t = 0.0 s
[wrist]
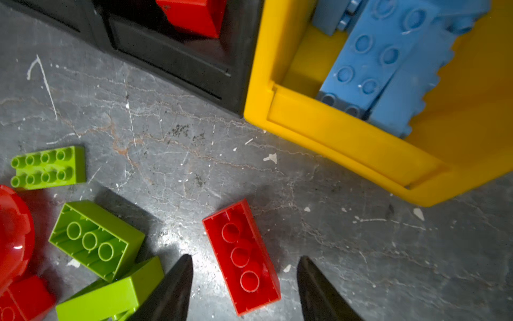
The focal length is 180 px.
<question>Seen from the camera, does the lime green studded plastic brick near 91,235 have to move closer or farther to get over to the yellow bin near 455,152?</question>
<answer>closer</answer>
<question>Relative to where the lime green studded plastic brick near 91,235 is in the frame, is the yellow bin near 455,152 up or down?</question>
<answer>up</answer>
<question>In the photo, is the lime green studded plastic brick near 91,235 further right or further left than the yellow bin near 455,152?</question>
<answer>left</answer>
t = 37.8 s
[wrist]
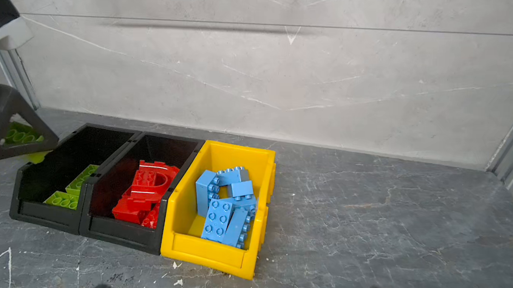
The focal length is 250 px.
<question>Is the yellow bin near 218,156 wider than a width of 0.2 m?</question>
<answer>No.</answer>
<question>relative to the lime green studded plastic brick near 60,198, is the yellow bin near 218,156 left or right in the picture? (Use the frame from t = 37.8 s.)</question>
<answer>right</answer>
